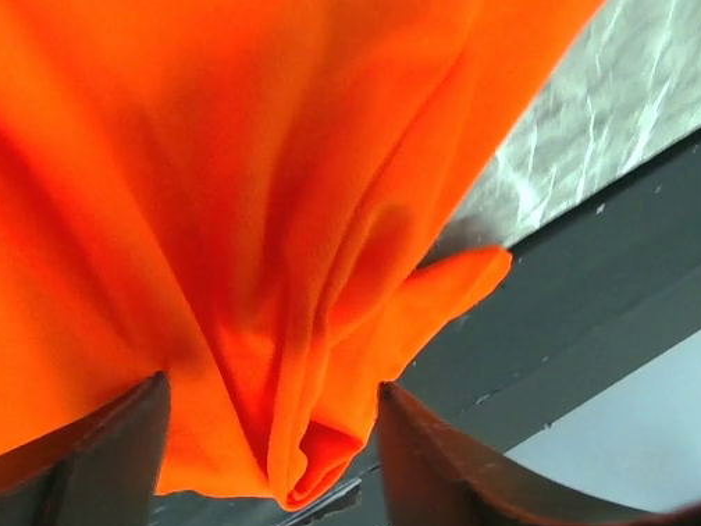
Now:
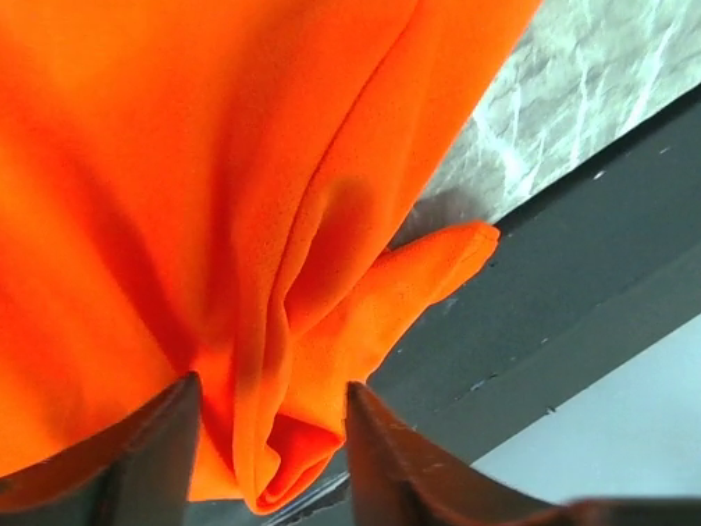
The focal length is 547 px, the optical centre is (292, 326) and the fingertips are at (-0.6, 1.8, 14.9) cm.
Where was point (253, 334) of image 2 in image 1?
[298, 338]
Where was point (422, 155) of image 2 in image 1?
[452, 187]
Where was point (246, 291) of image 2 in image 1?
[295, 297]
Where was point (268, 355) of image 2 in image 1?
[311, 358]
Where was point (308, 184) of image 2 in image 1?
[357, 207]
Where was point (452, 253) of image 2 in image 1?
[470, 275]
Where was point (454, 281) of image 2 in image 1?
[470, 300]
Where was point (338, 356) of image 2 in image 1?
[365, 364]
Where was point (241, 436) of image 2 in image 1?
[278, 434]
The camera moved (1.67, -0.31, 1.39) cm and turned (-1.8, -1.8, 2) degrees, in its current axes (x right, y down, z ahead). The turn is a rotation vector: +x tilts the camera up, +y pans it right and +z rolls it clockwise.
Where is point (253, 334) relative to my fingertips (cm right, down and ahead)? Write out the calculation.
Same point in image 1: (298, 338)
Lens distortion: small
Corrected for the turn = (298, 338) rotated by (1.8, 1.8, -2) degrees = (315, 320)
Disparity in x = 315 - 253 = 62 px
Pixels from centre = 315 - 292 = 23 px
Depth = (focal length * move right - pixels from centre * move ahead) / disparity = (547 * 1.67 - 23 * 1.39) / 62 = (913.49 - 31.97) / 62 = 881.52 / 62 = 14.2 cm
Right of the camera = (x - centre x) * depth / focal length = (253 - 292) * 14.2 / 547 = -1.0 cm
Down from the camera = (y - centre y) * depth / focal length = (334 - 326) * 14.2 / 547 = 0.2 cm
Offset = (right, down, depth) - fingertips = (-1.0, 0.2, 14.2) - (-0.6, 1.8, 14.9) = (-0.4, -1.6, -0.7) cm
Would the fingertips close on that exact spot? maybe
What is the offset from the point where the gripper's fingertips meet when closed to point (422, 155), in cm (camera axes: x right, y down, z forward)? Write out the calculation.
Same point in image 1: (452, 187)
Lens distortion: small
Corrected for the turn = (452, 187) rotated by (1.8, 1.8, -2) degrees = (467, 161)
Disparity in x = 467 - 422 = 45 px
Pixels from centre = 467 - 292 = 175 px
Depth = (focal length * move right - pixels from centre * move ahead) / disparity = (547 * 1.67 - 175 * 1.39) / 45 = (913.49 - 243.25) / 45 = 670.24 / 45 = 14.9 cm
Right of the camera = (x - centre x) * depth / focal length = (422 - 292) * 14.9 / 547 = 3.5 cm
Down from the camera = (y - centre y) * depth / focal length = (155 - 326) * 14.9 / 547 = -4.7 cm
Offset = (right, down, depth) - fingertips = (3.5, -4.7, 14.9) - (-0.6, 1.8, 14.9) = (4.1, -6.5, 0.0) cm
Would the fingertips close on that exact spot? no
